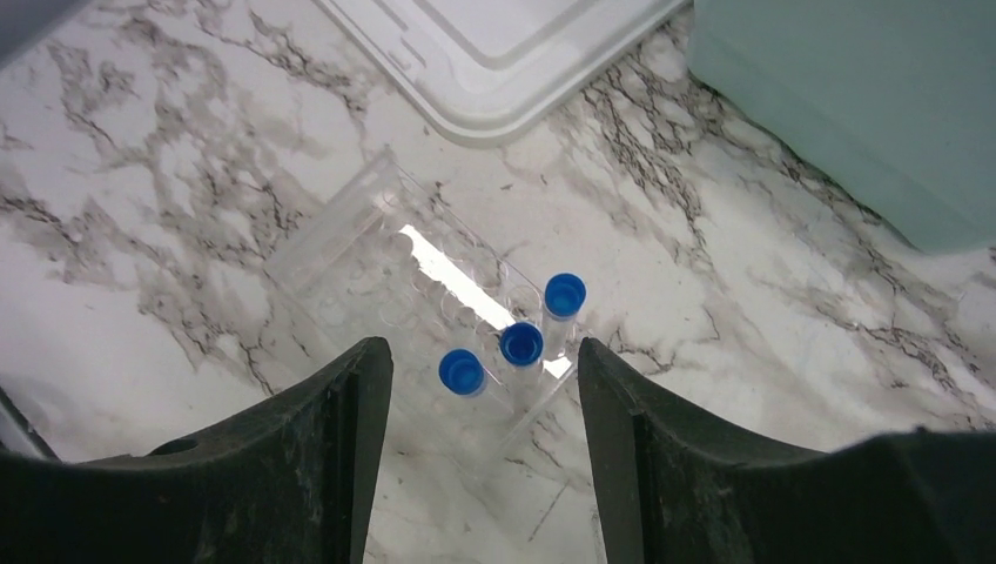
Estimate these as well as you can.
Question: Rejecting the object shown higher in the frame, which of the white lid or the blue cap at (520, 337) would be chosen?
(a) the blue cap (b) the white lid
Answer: a

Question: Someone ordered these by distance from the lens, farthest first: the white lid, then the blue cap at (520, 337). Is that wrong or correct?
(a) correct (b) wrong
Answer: a

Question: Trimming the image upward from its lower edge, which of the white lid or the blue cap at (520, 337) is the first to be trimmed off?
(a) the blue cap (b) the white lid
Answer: a

